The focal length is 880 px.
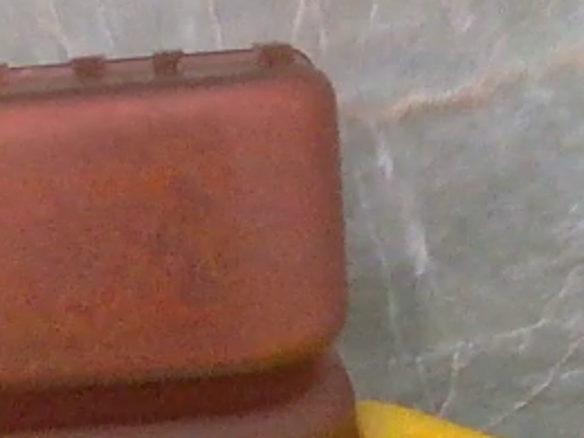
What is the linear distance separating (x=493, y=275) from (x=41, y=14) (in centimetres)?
8.2

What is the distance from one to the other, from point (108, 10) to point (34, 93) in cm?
6.7

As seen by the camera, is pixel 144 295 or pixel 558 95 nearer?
pixel 144 295

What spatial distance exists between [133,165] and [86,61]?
0.66 inches

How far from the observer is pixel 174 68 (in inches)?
3.23

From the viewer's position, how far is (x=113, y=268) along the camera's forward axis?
2.91 inches

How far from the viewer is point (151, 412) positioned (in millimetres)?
79

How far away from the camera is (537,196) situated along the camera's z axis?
141mm

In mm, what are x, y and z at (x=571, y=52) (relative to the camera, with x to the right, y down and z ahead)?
(42, -26, 139)

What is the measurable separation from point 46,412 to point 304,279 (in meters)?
0.026

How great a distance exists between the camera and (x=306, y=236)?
77 mm

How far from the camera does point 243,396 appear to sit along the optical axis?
8.0 centimetres

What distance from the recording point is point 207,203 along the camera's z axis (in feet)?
0.244

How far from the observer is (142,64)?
0.272 feet

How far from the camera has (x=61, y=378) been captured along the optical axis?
0.075 metres

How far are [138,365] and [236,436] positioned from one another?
0.035 feet

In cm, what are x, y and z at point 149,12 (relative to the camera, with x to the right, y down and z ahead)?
(-2.3, -3.3, 13.6)

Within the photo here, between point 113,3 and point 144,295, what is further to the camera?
point 113,3

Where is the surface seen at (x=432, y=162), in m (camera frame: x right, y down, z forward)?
(0.021, -0.009, 0.140)
